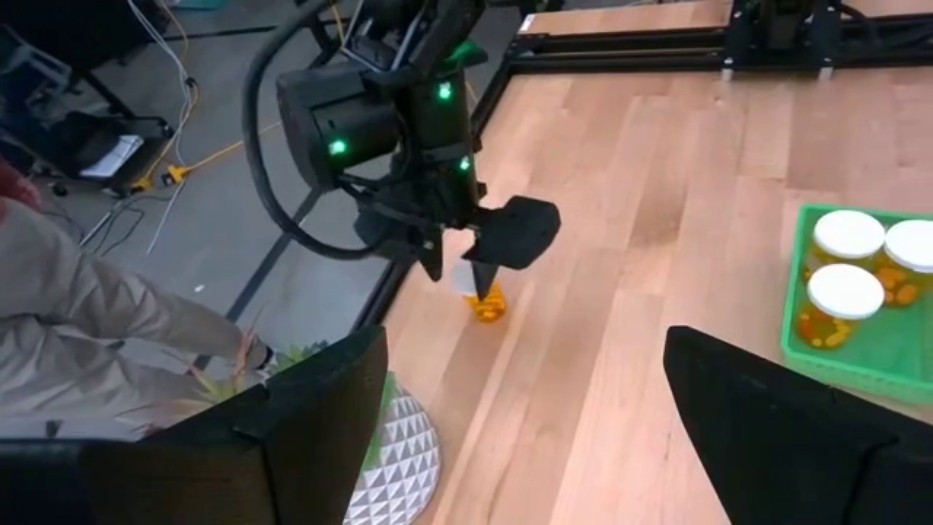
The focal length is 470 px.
**Question:** Swinging the camera left or right: which one points it more away from the pill bottle @ (843, 301)?
**Answer:** left

**Question:** Which side should I shove the pill bottle @ (843, 301) from, right or left, so it slides out of the frame across the more distant side edge?
**Answer:** right

